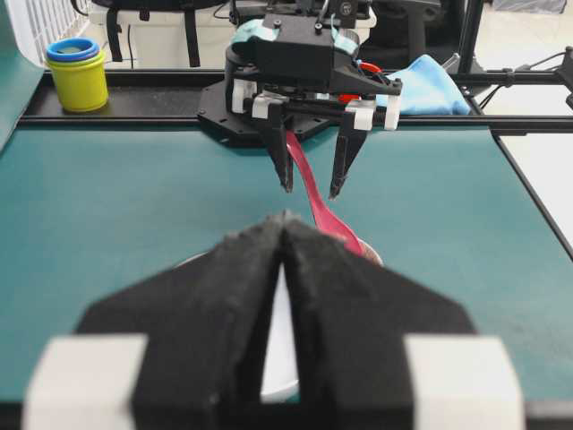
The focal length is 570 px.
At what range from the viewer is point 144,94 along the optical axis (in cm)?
32.8

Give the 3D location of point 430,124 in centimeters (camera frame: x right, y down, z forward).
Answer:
(8.2, -4.6, 30.2)

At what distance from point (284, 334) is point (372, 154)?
0.414ft

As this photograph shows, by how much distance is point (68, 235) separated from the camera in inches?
8.76

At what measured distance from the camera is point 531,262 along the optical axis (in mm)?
214

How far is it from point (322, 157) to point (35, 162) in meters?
0.14

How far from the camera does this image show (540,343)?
0.596 feet

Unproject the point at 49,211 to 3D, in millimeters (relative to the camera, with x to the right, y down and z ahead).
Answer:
(-94, 1, 235)

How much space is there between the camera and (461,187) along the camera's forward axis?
0.26 m

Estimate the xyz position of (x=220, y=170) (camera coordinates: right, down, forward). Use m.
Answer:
(-0.026, -0.018, 0.263)

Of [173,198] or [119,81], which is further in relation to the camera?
[119,81]

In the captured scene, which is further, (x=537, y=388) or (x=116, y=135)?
(x=116, y=135)

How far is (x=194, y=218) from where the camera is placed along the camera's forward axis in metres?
0.23

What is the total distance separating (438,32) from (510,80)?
0.29 meters

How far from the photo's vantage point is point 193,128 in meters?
0.30

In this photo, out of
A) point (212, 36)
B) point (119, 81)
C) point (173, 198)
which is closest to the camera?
point (173, 198)

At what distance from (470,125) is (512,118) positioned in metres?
0.02

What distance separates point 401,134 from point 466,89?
7.6cm

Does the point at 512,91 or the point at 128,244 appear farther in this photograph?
the point at 512,91

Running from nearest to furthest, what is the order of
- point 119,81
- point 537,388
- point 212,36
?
point 537,388 → point 119,81 → point 212,36

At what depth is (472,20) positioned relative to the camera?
13.37 inches

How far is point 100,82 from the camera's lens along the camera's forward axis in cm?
30.5

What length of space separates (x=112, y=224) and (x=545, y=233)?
0.574 ft
